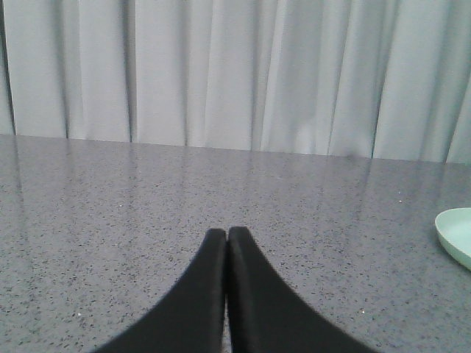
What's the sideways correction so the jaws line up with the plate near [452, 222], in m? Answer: 0.283 meters right.
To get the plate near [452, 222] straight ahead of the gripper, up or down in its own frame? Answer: Down.
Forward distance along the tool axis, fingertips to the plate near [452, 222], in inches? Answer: 11.3 inches.
